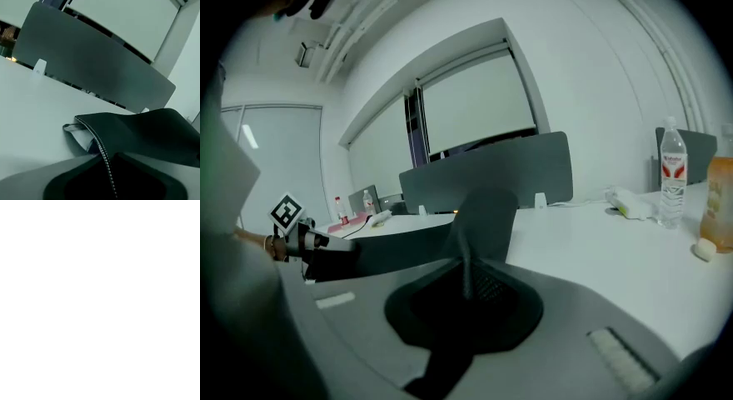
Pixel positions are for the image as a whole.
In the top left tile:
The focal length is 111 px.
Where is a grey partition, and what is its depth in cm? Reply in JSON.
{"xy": [92, 64], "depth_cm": 42.3}
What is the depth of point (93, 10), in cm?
54.1
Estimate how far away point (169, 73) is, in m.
0.64
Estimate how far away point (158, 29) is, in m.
0.70
